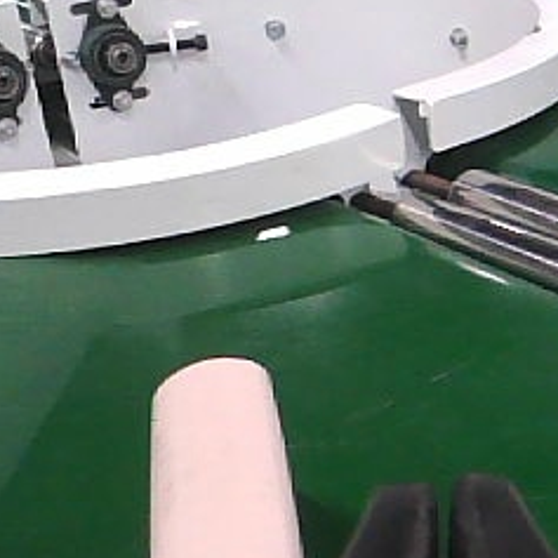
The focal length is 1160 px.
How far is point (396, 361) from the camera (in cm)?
48.4
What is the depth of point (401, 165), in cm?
66.8
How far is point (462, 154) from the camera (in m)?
0.724
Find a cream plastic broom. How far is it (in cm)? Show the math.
Location: (227, 502)
Endpoints: (149, 556), (302, 556)
Size in pixels = 302 − 149 = 153 px
Actual size ≈ 4.0 cm
Distance from the camera = focal length × actual size ÷ size in pixels = 1160 × 4.0 ÷ 153 = 30.3 cm
